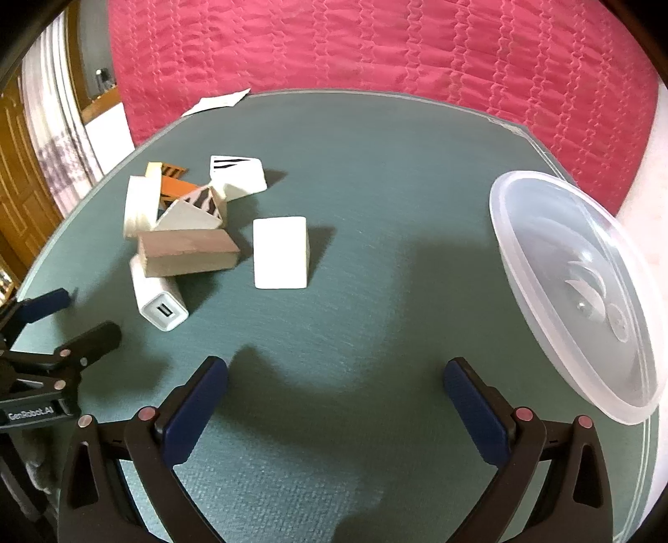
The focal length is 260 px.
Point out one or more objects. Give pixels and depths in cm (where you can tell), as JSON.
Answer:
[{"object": "brown block", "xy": [188, 252], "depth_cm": 12.1}, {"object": "clear plastic container lid", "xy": [585, 292]}, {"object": "white USB charger", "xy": [158, 299], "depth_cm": 10.9}, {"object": "white wedge", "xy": [280, 252], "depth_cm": 13.7}]

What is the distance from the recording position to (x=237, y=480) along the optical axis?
0.271 feet

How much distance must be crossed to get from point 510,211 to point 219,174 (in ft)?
0.724

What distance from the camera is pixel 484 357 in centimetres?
11.4

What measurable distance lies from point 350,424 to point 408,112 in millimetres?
420

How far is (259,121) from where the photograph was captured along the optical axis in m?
0.318

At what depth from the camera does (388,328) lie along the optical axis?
4.99 inches

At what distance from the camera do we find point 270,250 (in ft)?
0.449

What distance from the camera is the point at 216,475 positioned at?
0.272ft

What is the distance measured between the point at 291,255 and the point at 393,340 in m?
0.069

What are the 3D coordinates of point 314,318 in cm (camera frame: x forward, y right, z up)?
(13.1, -1.0, -1.8)

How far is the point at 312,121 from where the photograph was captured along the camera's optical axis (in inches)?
11.87

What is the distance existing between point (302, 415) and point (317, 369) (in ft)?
0.075

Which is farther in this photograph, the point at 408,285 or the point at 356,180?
the point at 356,180

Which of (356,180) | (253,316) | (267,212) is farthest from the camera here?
(356,180)

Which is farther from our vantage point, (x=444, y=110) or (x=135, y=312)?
(x=444, y=110)

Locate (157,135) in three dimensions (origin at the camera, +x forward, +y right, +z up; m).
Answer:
(0.364, -0.358, 0.298)

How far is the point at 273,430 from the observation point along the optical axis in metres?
0.098
